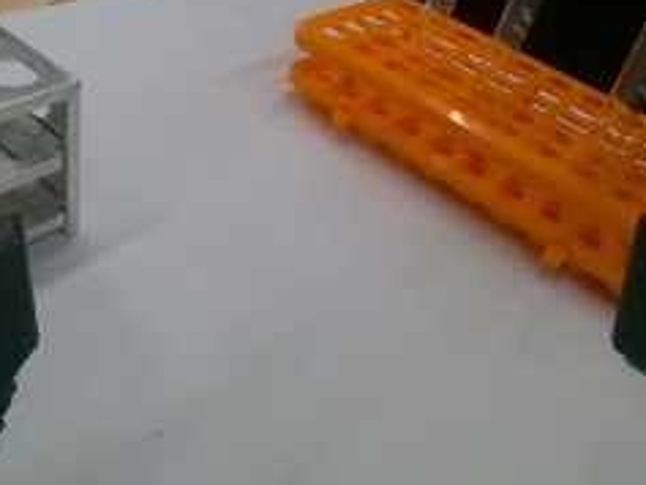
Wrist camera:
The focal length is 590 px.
What depth does the camera see the orange rack at (x=527, y=143) at (metres)?
0.308 m
Where along the depth axis is the spot at pixel (x=323, y=371), counting from the camera (metres)?
0.232 m
What is the distance between the camera and the spot at pixel (x=562, y=475) (metres)?
0.231 m
